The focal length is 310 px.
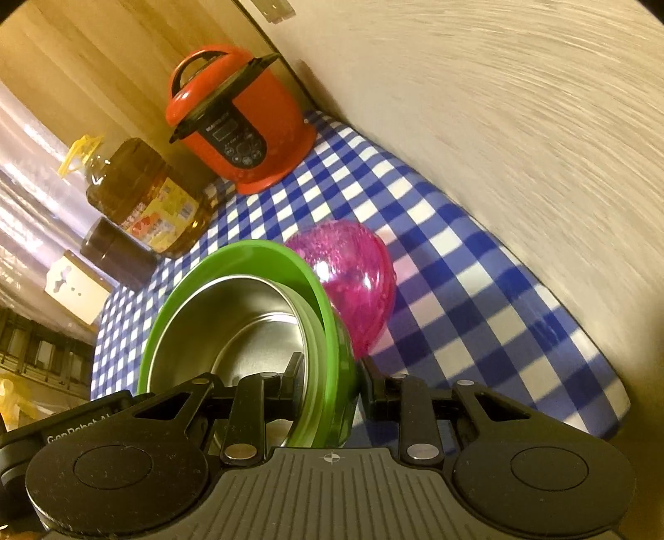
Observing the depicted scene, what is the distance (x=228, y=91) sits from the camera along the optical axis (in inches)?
16.07

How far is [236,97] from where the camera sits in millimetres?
413

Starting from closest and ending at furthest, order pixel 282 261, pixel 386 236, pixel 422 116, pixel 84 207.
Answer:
pixel 282 261, pixel 422 116, pixel 386 236, pixel 84 207

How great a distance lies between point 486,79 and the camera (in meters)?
0.14

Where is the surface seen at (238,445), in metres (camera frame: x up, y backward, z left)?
(-0.035, -0.061, 0.021)

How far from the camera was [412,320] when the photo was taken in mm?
290

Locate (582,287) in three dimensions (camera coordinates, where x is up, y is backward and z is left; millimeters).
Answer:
(0, -177, -189)

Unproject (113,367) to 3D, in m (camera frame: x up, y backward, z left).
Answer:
(-0.188, -0.581, 0.511)

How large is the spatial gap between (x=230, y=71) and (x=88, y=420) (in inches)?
20.41

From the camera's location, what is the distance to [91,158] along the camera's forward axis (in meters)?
0.44

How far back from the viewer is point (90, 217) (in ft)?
4.41

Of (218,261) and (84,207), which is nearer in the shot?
(218,261)

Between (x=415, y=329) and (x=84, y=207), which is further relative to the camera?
(x=84, y=207)

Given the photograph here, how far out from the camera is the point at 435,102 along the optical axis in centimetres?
21.7

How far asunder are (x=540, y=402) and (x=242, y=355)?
0.727 feet

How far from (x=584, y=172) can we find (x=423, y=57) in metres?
0.14

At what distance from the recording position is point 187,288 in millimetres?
170

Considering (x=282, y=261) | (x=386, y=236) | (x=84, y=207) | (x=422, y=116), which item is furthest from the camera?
(x=84, y=207)

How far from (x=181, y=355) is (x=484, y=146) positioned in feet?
0.84

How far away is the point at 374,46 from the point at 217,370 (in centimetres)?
30.1

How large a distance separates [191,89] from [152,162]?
18.4 centimetres

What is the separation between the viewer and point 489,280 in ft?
0.87
